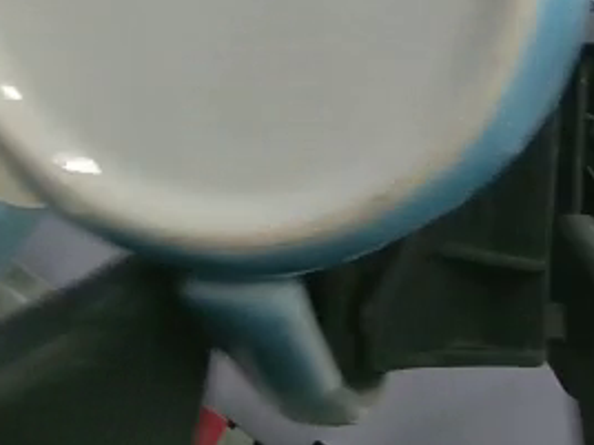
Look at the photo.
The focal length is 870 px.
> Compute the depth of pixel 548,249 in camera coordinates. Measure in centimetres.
21.0 cm from the camera.
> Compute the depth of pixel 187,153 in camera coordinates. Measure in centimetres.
9.3 cm from the camera.
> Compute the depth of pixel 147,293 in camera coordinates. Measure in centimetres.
11.6 cm from the camera.
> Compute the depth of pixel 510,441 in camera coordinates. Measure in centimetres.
79.6 cm from the camera.
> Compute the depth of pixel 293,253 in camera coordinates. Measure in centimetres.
9.3 cm from the camera.
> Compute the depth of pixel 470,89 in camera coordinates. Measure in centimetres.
8.4 cm from the camera.
